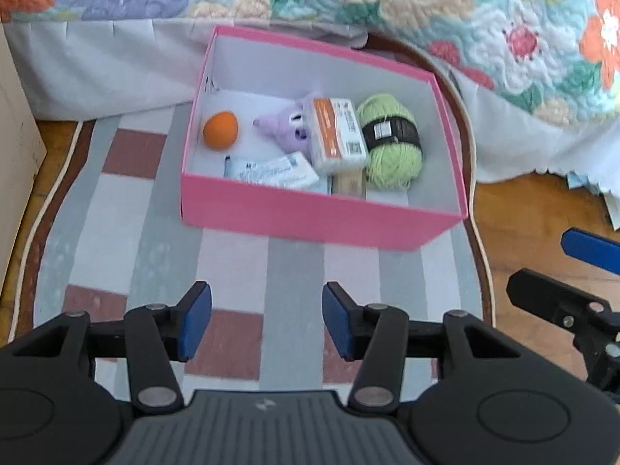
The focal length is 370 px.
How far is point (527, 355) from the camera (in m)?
0.06
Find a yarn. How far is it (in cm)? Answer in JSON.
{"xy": [395, 163], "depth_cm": 40.7}
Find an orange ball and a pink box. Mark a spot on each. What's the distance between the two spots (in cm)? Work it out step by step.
Orange ball: at (219, 132), depth ~ 41.6 cm
Pink box: at (254, 74), depth ~ 45.4 cm
Offset in the image plane ~ 9.3 cm
Depth offset = 45.4 - 41.6 = 3.8 cm
Total distance = sqrt(offset in the image plane**2 + depth offset**2) = sqrt(9.3**2 + 3.8**2) = 10.0 cm
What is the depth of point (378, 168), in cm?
41.8
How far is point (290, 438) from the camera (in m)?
0.05
